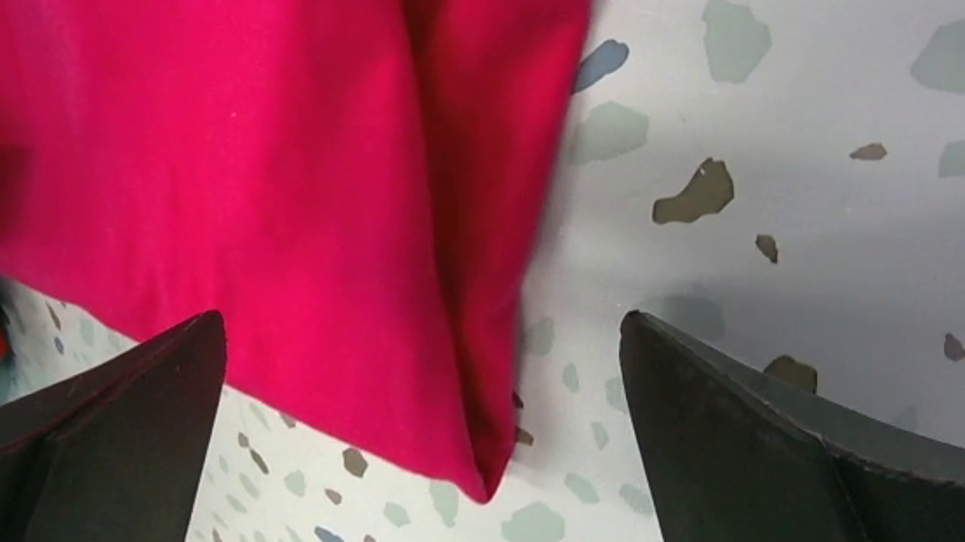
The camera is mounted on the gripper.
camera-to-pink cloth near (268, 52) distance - 151 millimeters
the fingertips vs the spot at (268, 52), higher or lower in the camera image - Lower
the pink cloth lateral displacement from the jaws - Left by 34 millimeters
